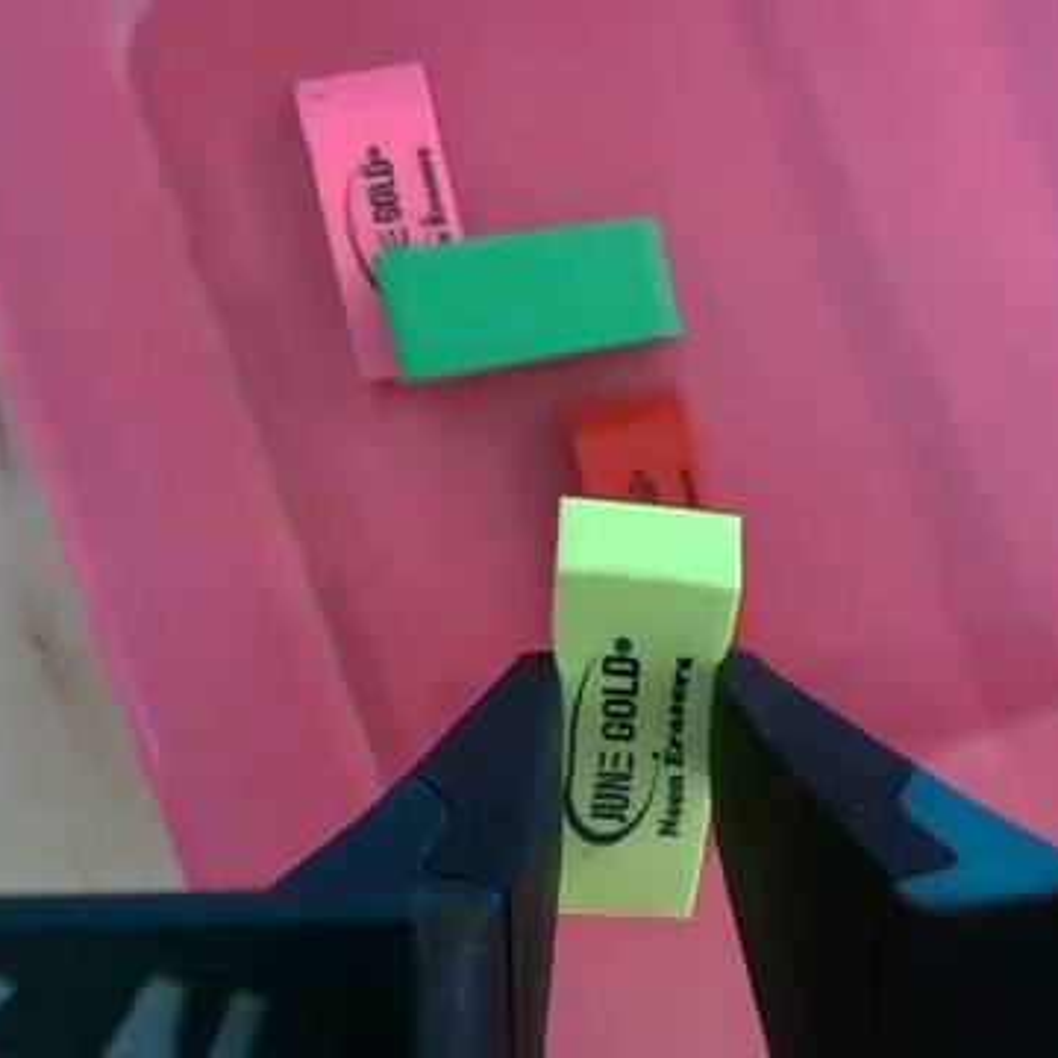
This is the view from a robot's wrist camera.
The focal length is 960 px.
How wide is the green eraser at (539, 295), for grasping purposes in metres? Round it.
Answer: 0.02 m
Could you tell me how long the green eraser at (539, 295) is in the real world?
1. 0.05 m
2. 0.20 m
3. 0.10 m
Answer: 1
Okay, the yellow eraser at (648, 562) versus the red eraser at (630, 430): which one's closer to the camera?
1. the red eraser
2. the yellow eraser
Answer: 2
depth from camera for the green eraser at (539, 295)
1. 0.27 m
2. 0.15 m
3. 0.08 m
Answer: 2
